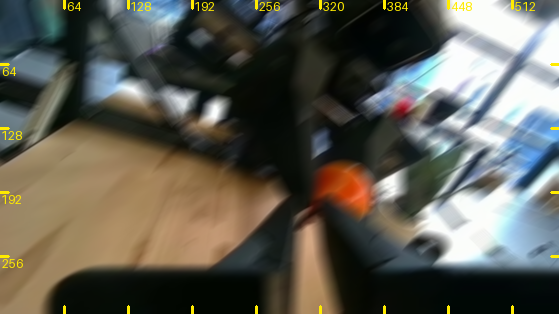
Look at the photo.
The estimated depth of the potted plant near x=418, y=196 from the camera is 21 in.
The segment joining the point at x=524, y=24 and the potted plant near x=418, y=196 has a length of 162 in.
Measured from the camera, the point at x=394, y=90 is 89 in away.
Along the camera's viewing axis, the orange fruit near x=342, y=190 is 5 in out.
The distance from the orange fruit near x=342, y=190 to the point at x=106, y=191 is 17 in.
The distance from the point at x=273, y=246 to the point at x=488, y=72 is 179 in.
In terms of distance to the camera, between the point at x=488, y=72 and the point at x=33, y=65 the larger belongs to the point at x=488, y=72.
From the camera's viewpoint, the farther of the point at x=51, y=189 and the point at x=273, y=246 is the point at x=51, y=189.
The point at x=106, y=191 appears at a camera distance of 17 in.
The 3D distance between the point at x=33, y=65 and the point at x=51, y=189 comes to 105 in.
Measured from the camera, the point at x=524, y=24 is 130 in away.
